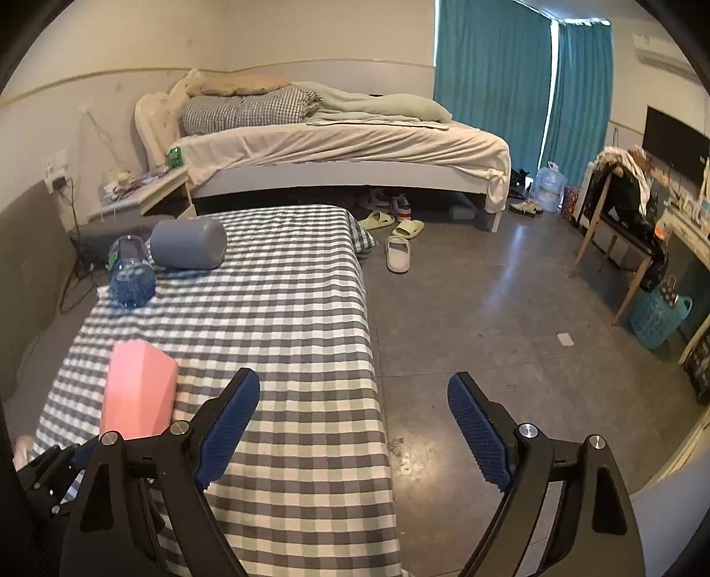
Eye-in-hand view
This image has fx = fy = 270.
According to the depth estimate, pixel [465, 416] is 8.9 cm from the camera.
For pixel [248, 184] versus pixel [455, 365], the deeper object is pixel [248, 184].
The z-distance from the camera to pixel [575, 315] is 100.2 cm.
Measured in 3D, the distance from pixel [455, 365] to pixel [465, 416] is 81.5 cm.
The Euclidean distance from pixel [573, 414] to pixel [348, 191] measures 174.9 cm.
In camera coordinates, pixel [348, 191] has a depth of 174.0 cm.
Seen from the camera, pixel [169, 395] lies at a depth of 17.0 cm.
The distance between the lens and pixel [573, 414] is 64.3 cm.
